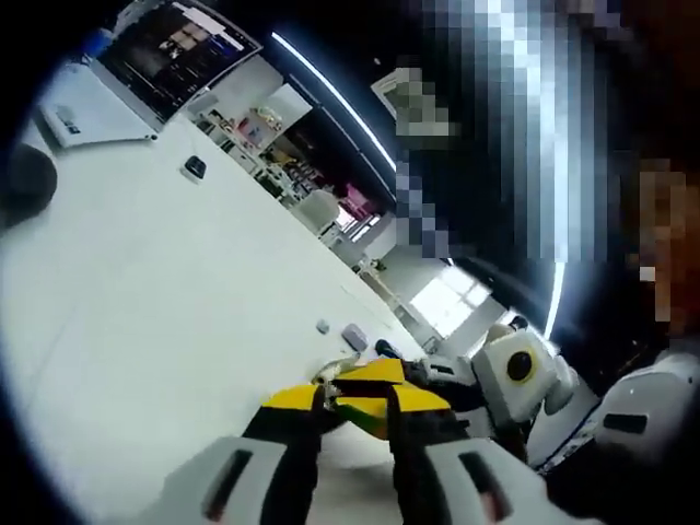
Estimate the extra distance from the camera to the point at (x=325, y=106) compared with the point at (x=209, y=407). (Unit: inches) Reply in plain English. In this image, the point at (x=325, y=106) is behind the point at (x=209, y=407) by roughly 146.3 inches.
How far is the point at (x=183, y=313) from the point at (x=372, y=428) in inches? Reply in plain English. The estimated distance from the point at (x=372, y=428) to the point at (x=183, y=313) is 5.7 inches.
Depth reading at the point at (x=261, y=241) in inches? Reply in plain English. Looking through the camera, the point at (x=261, y=241) is about 15.4 inches away.
